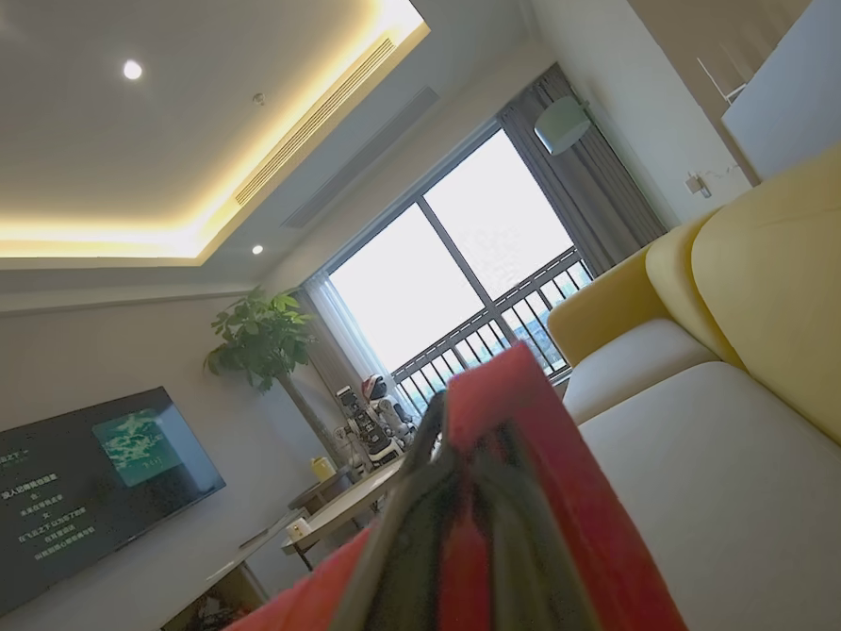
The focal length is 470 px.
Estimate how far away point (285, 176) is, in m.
3.09
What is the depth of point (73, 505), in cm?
212.3
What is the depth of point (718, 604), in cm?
46.5
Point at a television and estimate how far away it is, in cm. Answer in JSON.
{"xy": [58, 498], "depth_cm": 208.6}
